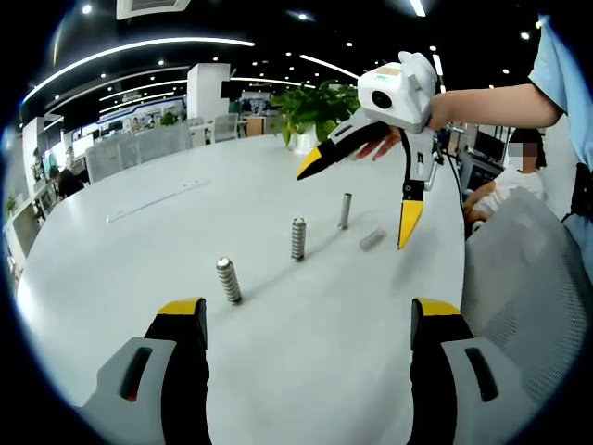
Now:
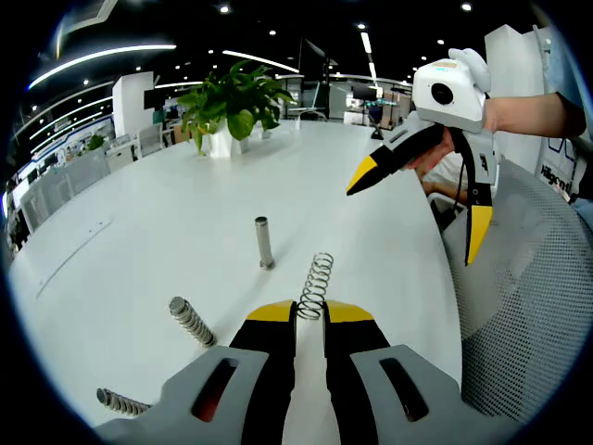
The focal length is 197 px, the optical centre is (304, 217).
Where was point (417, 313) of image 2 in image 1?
[433, 276]
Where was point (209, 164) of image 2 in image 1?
[294, 158]
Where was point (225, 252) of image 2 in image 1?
[314, 216]
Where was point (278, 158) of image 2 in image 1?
[352, 164]
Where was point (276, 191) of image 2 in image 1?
[351, 187]
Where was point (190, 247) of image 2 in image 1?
[287, 209]
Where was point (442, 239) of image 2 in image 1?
[466, 244]
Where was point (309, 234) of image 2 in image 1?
[372, 217]
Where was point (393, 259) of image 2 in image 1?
[425, 243]
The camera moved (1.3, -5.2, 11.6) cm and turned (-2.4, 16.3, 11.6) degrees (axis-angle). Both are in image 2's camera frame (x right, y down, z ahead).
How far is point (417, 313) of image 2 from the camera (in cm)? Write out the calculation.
Match in image 1: (433, 276)
Lens distortion: too large to triangulate
Depth by eye ≈ 14.9 cm
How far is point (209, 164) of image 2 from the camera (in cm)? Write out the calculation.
Match in image 1: (294, 158)
Lens distortion: too large to triangulate
Depth by eye ≈ 52.4 cm
